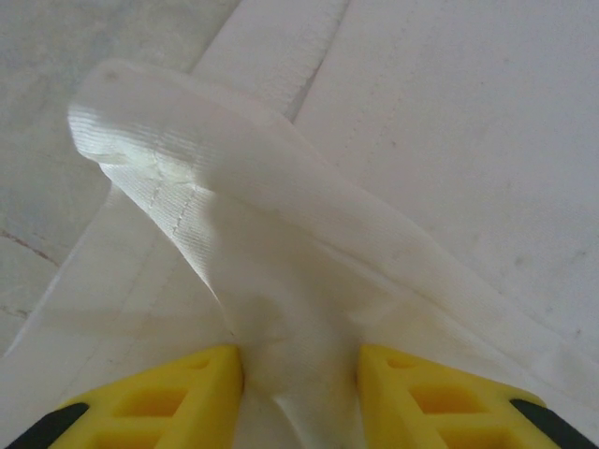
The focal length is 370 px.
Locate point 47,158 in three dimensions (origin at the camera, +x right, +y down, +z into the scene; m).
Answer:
(-0.056, -0.015, 0.082)

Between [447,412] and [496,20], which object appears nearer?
[447,412]

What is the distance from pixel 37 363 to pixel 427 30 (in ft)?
0.41

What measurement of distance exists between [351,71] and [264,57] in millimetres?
21

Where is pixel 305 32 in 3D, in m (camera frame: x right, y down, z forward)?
(0.003, -0.046, 0.087)

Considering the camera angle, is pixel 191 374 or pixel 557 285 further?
pixel 557 285

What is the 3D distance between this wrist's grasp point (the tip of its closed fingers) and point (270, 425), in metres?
0.02

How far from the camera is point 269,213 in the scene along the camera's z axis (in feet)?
0.28

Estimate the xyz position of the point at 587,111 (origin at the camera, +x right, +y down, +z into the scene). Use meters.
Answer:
(0.080, -0.031, 0.100)

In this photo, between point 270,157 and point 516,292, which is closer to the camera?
point 270,157

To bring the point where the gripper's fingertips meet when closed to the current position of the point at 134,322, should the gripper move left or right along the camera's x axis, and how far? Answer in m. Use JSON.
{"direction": "left", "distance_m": 0.040}

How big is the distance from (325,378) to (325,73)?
7.6 cm

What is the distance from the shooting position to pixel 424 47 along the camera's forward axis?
0.299 ft

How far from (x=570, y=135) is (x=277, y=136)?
81 millimetres

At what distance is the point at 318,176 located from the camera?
0.09m

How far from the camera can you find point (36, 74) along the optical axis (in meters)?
0.08

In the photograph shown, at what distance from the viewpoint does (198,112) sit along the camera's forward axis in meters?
0.08

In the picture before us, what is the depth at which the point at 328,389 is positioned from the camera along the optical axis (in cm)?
9.4

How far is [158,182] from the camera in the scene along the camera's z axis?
0.271 ft

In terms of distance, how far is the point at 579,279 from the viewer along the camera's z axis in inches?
4.18

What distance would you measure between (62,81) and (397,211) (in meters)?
0.08

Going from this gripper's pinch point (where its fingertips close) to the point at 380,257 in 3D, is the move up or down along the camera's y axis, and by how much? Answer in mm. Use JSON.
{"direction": "up", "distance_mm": 27}

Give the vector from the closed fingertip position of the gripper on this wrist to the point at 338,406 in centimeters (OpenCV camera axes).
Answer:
(1.1, 1.2, 0.3)

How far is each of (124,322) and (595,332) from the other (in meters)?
0.13

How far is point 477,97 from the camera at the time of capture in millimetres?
95
